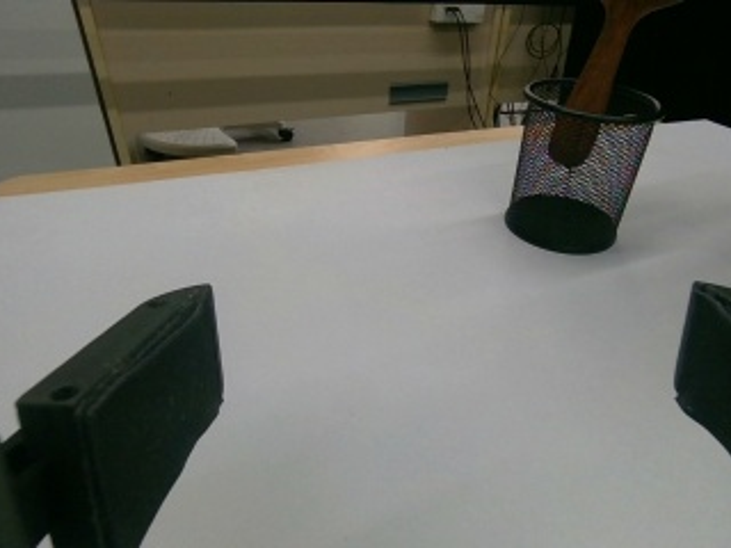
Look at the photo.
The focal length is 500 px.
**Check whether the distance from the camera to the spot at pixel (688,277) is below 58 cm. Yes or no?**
Yes

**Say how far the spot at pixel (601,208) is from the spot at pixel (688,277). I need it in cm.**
7.4 cm

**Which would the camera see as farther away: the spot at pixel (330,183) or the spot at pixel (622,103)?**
That would be the spot at pixel (330,183).

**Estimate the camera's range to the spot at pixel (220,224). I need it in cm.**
The camera is 36.1 cm from the spot at pixel (220,224).

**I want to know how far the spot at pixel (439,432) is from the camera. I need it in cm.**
That's 21.4 cm.

